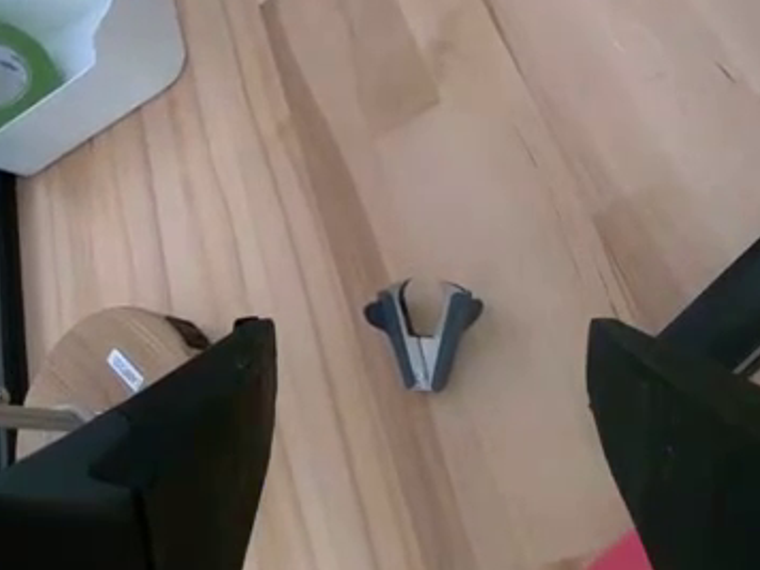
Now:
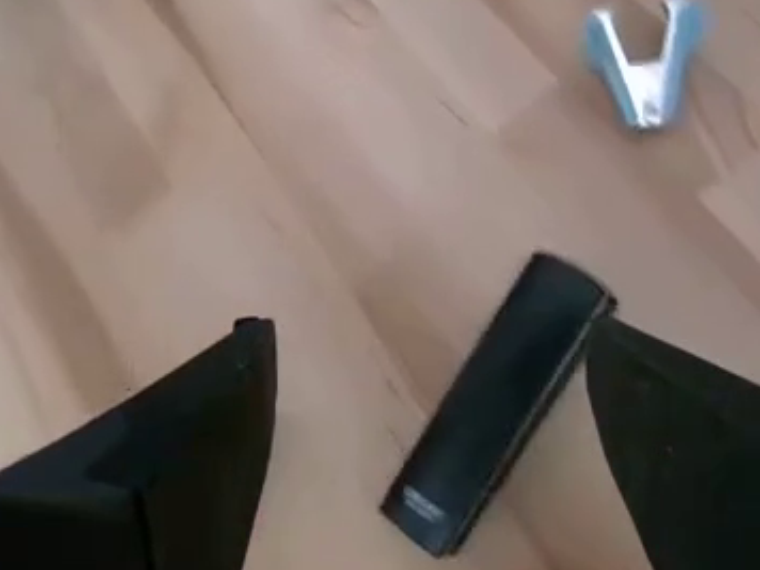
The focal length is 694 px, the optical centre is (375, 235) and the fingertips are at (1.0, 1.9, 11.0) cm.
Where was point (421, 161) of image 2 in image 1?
[683, 111]
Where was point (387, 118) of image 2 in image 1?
[656, 67]
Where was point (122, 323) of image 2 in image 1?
[378, 210]
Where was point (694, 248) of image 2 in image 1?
out of view
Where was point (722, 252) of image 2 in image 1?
out of view
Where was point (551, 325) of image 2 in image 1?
out of view
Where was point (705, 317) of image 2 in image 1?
out of view
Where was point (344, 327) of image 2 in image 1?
[580, 249]
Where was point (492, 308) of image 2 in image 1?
[732, 254]
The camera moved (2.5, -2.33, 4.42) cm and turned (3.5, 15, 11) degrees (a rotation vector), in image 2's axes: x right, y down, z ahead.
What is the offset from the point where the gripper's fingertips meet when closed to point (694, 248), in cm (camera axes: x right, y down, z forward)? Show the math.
Same point in image 1: out of view, so can't triangulate
Estimated depth ≈ 28.0 cm
Right of the camera = (x - centre x) · depth / focal length = (694 - 375) · 28.0 / 694 = 12.9 cm
Down from the camera = (y - centre y) · depth / focal length = (248 - 235) · 28.0 / 694 = 0.5 cm
From the fingertips = (right, down, depth) - fingertips = (12.9, 0.5, 28.0) - (1.0, 1.9, 11.0) = (11.9, -1.4, 17.0) cm
Would closing now pinch that exact spot? no
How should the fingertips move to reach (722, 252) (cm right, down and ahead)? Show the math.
Same point in image 1: out of view, so can't triangulate
Estimated depth ≈ 27.7 cm
Right of the camera ≈ 14.0 cm
Down from the camera ≈ 0.7 cm
From the fingertips = (right, down, depth) - fingertips = (14.0, 0.7, 27.7) - (1.0, 1.9, 11.0) = (13.0, -1.2, 16.7) cm
Would closing now pinch that exact spot? no
